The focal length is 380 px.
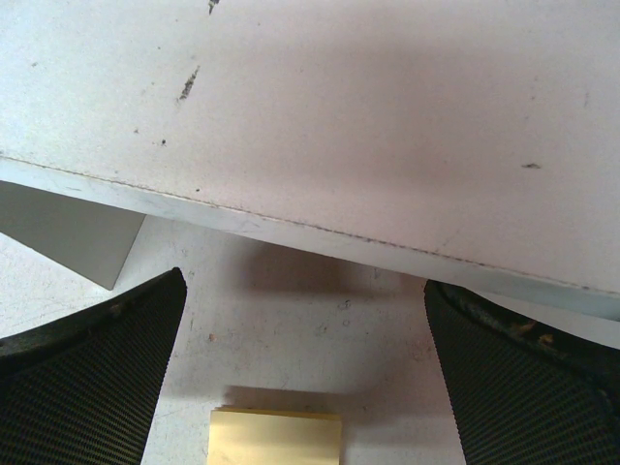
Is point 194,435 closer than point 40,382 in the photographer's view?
No

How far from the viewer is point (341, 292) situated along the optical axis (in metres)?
0.182

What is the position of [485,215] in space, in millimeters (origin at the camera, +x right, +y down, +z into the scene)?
(29, -3, 63)

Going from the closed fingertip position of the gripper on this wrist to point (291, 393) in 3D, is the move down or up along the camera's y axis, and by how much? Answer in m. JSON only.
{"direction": "down", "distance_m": 0.050}

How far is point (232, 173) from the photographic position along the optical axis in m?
0.066

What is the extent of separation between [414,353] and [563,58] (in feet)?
0.425

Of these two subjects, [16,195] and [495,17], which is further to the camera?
[16,195]

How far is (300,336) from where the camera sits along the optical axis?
0.572 ft

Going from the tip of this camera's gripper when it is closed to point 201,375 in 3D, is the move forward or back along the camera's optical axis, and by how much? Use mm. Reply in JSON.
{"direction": "forward", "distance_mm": 19}

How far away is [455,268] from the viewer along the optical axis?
0.062 metres

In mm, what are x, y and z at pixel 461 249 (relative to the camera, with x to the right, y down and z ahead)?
(24, 2, 61)

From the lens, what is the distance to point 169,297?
13.3 cm

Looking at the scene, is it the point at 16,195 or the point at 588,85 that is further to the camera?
the point at 16,195

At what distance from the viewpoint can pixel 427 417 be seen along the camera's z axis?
0.161 m

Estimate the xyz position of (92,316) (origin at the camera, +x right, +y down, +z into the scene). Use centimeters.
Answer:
(-5.4, 2.0, 9.5)

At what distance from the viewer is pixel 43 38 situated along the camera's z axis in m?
0.078

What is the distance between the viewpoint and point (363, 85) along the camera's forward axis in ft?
0.240

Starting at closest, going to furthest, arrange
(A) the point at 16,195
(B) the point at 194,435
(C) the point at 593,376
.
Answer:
(C) the point at 593,376
(A) the point at 16,195
(B) the point at 194,435

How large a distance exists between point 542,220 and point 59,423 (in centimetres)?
9.7

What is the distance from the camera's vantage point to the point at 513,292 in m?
0.063

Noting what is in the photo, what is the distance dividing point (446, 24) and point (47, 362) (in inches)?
4.08

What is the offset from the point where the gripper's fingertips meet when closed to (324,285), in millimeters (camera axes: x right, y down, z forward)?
(9, 6, 34)

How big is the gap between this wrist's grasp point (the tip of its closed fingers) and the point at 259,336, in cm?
4.3

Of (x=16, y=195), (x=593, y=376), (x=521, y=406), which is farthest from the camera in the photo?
(x=16, y=195)

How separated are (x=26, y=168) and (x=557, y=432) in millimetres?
109

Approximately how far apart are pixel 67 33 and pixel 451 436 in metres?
0.184

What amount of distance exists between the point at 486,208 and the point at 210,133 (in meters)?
0.049
